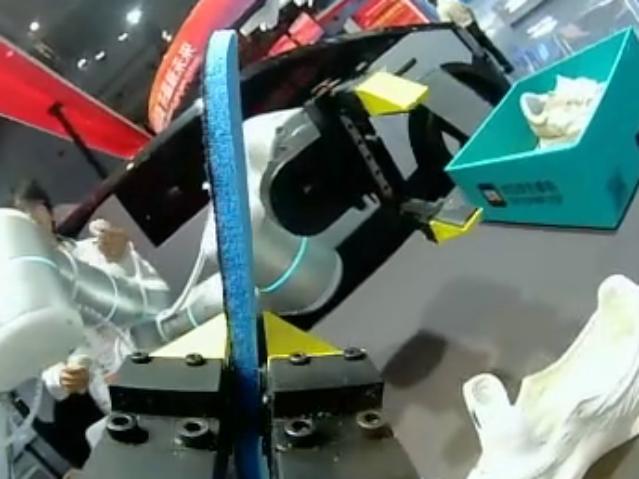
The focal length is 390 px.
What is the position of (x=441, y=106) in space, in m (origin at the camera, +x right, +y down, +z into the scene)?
(0.317, -0.319, 0.923)

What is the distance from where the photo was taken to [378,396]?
84 mm

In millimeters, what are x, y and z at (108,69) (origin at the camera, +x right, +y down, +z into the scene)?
(-3670, -2945, 5735)

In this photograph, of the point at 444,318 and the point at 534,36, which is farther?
the point at 534,36

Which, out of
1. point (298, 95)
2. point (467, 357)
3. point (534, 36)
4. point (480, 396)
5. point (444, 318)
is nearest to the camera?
point (480, 396)

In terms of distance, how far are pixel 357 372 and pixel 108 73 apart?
7.396 metres

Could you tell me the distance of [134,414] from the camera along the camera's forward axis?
2.95 inches

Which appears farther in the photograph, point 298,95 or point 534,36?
point 534,36

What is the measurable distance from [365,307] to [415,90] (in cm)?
74.1

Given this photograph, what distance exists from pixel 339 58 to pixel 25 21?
15.898ft

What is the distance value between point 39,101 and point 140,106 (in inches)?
80.34

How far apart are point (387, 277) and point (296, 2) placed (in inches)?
287.80

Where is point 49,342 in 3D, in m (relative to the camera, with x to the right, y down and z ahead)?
(-0.272, 0.121, 0.332)

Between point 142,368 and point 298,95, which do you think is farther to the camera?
point 298,95

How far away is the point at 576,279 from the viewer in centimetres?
43.8

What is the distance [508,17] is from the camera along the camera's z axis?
522.2cm

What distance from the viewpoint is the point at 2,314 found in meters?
0.298

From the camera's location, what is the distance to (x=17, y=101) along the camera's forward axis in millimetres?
4568

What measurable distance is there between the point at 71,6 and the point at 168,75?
205.4cm

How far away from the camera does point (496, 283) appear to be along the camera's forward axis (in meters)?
0.589

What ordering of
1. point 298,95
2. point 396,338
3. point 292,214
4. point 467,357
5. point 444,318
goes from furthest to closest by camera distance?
point 298,95 → point 396,338 → point 444,318 → point 467,357 → point 292,214

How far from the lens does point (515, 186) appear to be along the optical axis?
578mm

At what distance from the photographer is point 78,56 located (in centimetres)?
505.9
